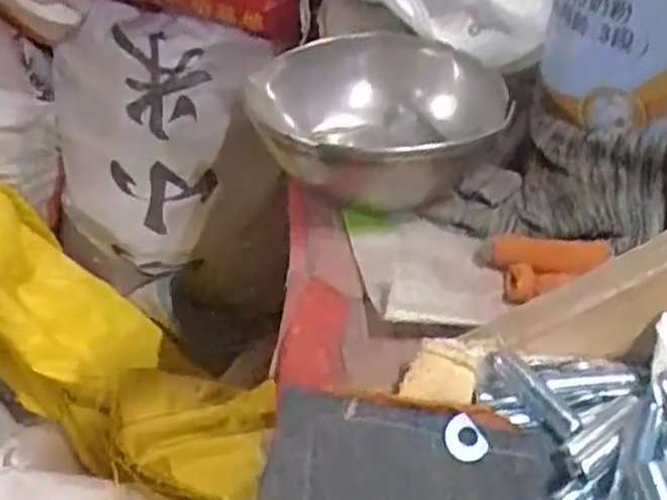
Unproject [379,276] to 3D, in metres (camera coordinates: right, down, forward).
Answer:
(0.024, 0.014, 0.412)

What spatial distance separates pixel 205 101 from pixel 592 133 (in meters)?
0.510

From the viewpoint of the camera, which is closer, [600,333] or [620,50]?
[600,333]

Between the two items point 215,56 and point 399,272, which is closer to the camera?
point 399,272

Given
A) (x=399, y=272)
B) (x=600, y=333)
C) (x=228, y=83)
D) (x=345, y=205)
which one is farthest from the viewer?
(x=228, y=83)

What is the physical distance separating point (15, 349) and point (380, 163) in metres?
0.544

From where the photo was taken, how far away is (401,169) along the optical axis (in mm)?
430

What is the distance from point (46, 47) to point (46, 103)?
0.291ft

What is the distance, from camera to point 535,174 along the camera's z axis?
1.580ft

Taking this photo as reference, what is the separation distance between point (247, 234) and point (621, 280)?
26.94 inches

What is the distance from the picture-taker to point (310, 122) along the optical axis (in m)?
0.533

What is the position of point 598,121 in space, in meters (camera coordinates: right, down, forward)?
(0.159, -0.077, 0.467)

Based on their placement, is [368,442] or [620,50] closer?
[368,442]

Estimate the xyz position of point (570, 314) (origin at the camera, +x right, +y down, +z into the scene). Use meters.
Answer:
(0.102, 0.028, 0.338)

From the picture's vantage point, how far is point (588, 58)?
46.2 cm

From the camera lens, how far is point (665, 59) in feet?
1.436

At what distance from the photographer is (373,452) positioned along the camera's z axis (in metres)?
0.315

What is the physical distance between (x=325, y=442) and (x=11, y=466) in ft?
1.793

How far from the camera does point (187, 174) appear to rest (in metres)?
0.914

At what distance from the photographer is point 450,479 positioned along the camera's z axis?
0.312m

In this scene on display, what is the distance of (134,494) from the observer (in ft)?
2.334

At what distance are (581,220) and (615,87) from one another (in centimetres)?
8.2

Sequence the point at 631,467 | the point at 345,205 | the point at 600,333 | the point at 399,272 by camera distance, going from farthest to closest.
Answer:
the point at 345,205 > the point at 399,272 > the point at 600,333 > the point at 631,467
